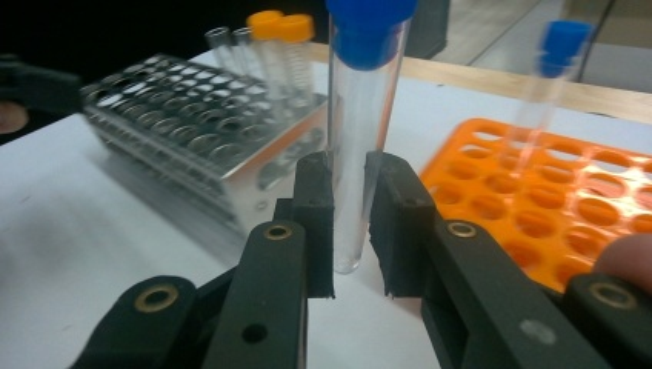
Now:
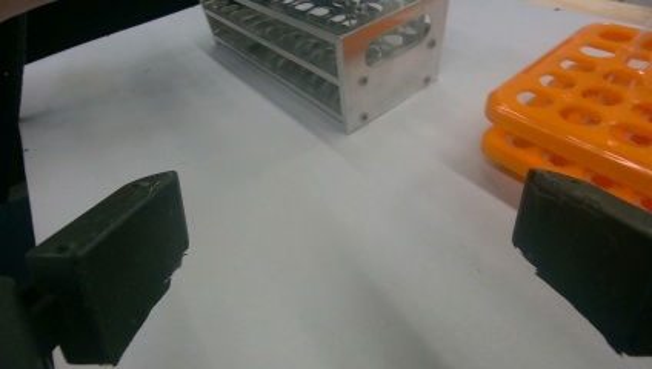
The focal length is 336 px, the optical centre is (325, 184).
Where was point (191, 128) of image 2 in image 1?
[77, 274]
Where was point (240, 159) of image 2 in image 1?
hidden
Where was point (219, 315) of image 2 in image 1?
out of view
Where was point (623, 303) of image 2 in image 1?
on the gripper
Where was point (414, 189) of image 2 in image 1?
[330, 321]
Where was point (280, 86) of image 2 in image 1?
[182, 203]
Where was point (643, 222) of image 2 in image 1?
on the gripper
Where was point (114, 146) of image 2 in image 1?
out of view
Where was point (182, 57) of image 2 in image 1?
[70, 176]
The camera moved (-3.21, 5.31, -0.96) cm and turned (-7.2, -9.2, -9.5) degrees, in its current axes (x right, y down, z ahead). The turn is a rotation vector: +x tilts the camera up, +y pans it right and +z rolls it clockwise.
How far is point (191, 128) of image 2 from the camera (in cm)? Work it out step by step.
Match in image 1: (77, 274)
Lens distortion: small
Without the rotation = (77, 274) rotated by (7.2, 9.2, 9.5) degrees = (149, 191)
Parallax in y = 191 - 128 = 63 px
Pixels from centre = 191 - 184 = 7 px
Depth = (focal length × move down - pixels from centre × move ahead) / parallax = (336 × 5.31 - 7 × (-0.96)) / 63 = (1784.16 - (-6.72)) / 63 = 1790.88 / 63 = 28.4 cm
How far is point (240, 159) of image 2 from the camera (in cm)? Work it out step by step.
Match in image 1: hidden, so can't triangulate
Estimated depth ≈ 24.8 cm
